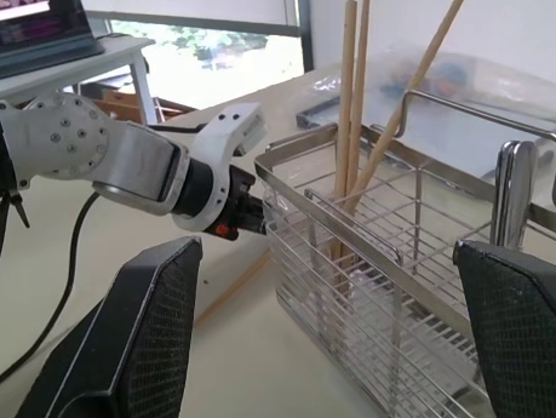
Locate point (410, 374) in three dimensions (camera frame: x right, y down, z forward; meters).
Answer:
(0.073, 0.091, 0.262)

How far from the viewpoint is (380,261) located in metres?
0.245

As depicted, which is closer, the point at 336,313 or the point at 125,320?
the point at 125,320

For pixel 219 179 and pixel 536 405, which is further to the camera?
pixel 219 179

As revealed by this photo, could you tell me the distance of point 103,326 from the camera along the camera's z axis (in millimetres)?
64

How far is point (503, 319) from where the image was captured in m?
0.082

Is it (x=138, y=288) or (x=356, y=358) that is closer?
(x=138, y=288)

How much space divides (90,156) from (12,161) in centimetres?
4.9

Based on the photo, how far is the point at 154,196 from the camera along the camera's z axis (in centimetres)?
35.7

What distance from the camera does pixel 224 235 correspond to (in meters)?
0.419

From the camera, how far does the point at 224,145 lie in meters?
0.401

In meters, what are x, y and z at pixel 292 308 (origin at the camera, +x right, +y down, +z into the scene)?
(0.012, 0.085, 0.406)

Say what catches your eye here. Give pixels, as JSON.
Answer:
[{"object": "spoon", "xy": [511, 194]}]

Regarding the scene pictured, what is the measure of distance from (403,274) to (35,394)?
195 mm

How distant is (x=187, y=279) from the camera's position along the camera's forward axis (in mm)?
90

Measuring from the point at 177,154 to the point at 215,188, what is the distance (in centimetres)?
4.3

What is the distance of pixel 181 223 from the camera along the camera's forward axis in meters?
0.400

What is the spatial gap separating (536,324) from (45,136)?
0.993 ft
